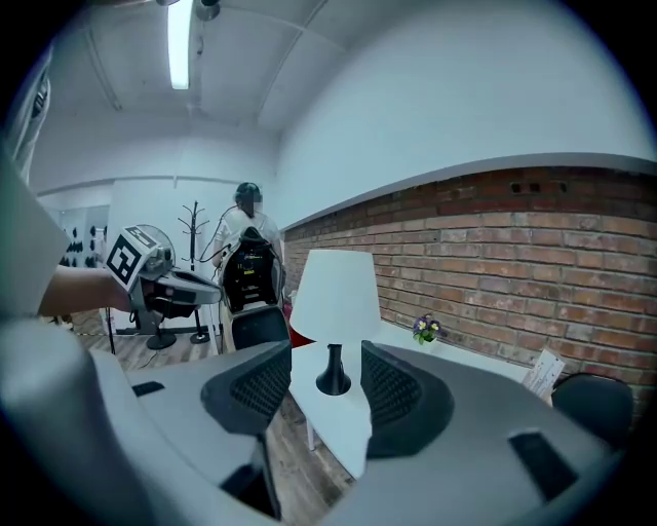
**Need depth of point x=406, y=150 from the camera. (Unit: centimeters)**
around 53 cm

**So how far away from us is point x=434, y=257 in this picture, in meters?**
around 0.59 m

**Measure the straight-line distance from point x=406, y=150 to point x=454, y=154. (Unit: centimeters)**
around 21 cm

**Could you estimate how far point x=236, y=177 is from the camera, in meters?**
around 1.83 m

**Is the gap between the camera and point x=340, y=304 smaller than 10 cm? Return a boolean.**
false

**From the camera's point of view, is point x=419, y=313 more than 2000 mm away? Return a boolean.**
false

